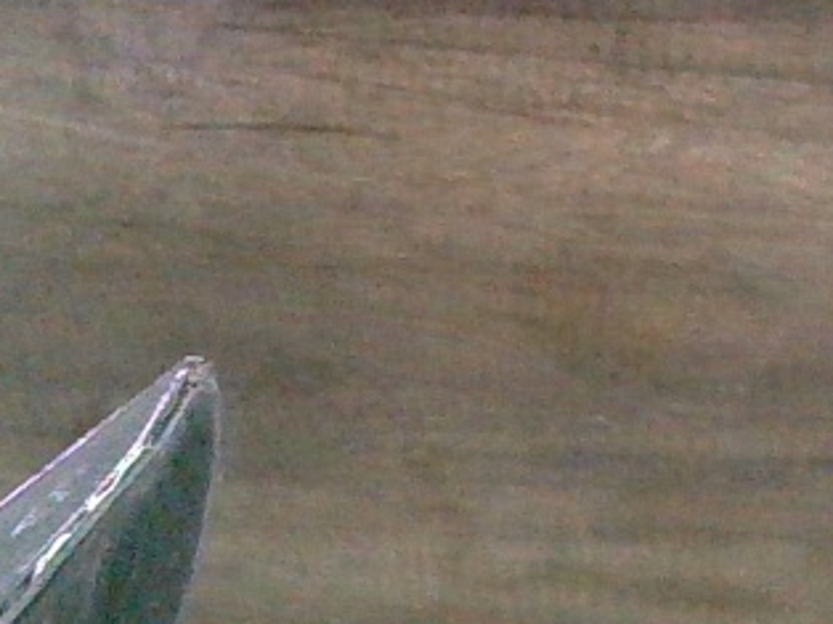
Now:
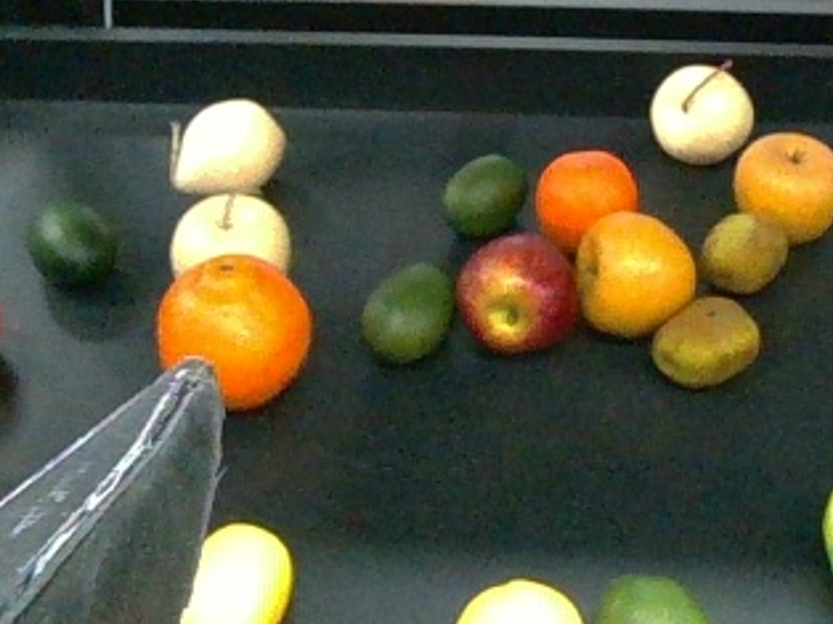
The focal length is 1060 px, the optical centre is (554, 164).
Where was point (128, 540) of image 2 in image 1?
on the gripper
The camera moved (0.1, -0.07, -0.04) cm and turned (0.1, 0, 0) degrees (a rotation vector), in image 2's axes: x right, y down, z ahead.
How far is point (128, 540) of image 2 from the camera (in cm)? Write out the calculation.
Same point in image 1: it moves with the camera, so can't triangulate
Depth: about 8.2 cm
